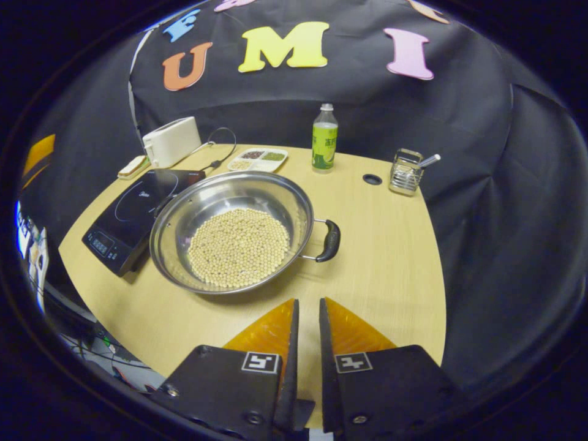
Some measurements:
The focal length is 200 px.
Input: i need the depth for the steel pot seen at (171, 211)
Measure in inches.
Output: roughly 12.9in
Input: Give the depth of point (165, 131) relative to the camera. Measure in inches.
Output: roughly 20.1in
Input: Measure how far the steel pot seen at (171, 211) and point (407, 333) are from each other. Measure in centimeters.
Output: roughly 46.5cm
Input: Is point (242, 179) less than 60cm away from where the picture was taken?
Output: yep
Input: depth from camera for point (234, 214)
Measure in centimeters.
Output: roughly 38.7cm
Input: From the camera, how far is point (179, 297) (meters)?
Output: roughly 0.263m
